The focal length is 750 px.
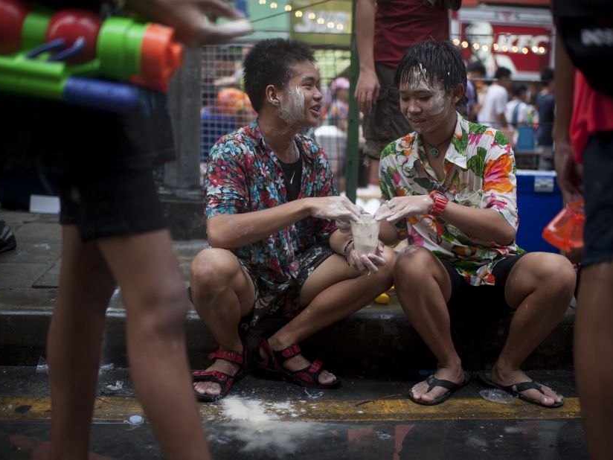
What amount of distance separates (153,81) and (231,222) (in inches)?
57.3

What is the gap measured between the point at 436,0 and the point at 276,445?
257cm

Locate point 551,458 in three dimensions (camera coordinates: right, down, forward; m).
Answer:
(0.84, 0.79, 2.59)

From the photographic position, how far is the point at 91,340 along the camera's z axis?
2.02 metres

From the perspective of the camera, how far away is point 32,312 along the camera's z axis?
333 centimetres

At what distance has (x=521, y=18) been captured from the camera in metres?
19.2

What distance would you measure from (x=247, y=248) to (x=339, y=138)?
3804mm

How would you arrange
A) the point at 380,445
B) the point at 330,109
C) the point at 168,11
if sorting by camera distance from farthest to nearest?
the point at 330,109, the point at 380,445, the point at 168,11

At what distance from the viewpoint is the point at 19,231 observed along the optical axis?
16.6ft

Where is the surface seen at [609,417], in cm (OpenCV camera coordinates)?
(74, 46, 182)

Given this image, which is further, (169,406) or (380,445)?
(380,445)

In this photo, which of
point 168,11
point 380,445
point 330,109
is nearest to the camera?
point 168,11

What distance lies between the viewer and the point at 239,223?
3.01 metres

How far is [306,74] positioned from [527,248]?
2.27m

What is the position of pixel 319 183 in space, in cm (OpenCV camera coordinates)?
(6, -21, 337)

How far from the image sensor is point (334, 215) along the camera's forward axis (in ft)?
9.67

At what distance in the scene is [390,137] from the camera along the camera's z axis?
13.9ft

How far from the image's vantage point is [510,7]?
19.5 meters

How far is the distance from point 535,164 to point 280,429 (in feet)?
20.2

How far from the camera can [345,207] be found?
2942 mm

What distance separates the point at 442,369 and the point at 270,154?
1171 mm

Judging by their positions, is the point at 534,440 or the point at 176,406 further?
the point at 534,440

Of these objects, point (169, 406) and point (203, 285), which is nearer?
point (169, 406)
